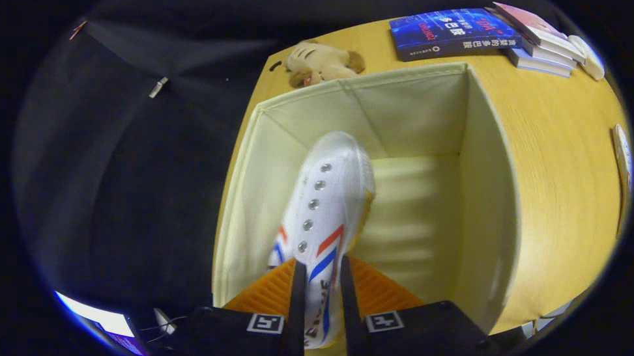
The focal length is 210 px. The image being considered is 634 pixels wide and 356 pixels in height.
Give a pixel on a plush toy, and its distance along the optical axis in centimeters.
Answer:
[322, 62], 36.1 centimeters

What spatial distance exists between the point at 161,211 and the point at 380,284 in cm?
81.4

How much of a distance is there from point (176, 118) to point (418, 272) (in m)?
0.928

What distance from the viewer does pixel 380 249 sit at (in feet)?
0.840

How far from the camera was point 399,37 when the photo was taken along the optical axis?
0.319m

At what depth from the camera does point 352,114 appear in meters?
0.193

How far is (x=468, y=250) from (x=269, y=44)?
2.824 ft

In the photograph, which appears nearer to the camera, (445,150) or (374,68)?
(445,150)

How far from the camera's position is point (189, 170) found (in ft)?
2.381

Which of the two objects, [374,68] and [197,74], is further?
[197,74]

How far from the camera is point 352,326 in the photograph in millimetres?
62

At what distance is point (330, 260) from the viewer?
126 mm

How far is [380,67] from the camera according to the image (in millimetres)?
366

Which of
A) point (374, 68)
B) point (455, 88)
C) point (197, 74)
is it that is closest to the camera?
point (455, 88)

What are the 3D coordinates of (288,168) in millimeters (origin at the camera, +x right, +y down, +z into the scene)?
(-30, -12, 228)

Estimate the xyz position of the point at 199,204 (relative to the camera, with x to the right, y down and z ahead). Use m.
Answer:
(-0.459, 0.118, 0.743)

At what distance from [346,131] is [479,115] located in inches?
5.43

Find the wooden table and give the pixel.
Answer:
(560, 153)

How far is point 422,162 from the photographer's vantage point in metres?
0.266
